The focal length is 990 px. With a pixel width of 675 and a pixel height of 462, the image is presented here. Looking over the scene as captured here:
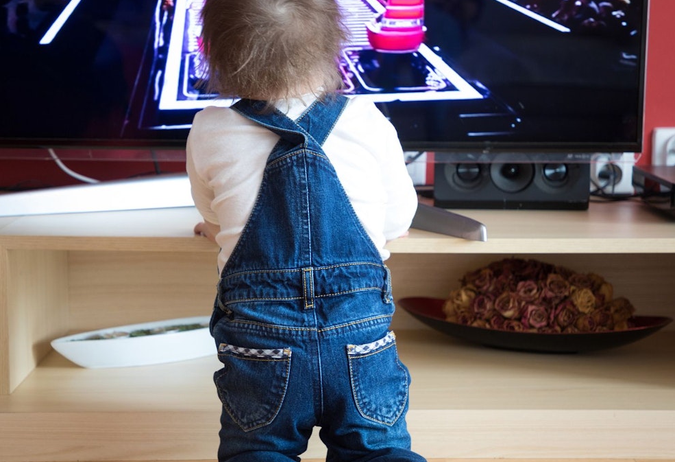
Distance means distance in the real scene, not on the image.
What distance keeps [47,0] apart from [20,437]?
0.76 meters

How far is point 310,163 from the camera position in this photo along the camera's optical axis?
1302 mm

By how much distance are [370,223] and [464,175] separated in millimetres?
555

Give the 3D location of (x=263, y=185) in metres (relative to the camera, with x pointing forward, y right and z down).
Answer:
(1.31, -0.10, -0.06)

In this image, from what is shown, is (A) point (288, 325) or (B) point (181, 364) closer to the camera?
(A) point (288, 325)

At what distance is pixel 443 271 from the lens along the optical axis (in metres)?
2.07

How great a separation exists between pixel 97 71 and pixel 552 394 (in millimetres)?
979

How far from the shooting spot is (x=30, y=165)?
204 centimetres

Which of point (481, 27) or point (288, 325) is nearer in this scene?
point (288, 325)

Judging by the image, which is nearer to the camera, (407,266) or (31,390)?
(31,390)

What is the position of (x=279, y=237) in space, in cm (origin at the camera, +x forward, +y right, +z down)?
(131, -8, 1)

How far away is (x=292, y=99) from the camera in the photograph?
4.33 ft

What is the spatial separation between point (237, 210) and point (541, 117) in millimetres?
710

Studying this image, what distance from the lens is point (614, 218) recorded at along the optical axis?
1.80 m

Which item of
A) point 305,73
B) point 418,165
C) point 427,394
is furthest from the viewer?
point 418,165

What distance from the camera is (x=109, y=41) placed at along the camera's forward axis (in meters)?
1.76

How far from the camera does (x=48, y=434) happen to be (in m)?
1.59

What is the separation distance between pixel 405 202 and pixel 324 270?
0.61 feet

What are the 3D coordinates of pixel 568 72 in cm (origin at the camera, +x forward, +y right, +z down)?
(178, 41, -28)

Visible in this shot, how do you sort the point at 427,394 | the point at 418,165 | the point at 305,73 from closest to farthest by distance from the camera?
the point at 305,73 < the point at 427,394 < the point at 418,165

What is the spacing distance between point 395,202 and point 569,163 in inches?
21.9

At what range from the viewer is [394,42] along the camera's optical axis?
5.81 feet

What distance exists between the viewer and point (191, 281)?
6.71 feet
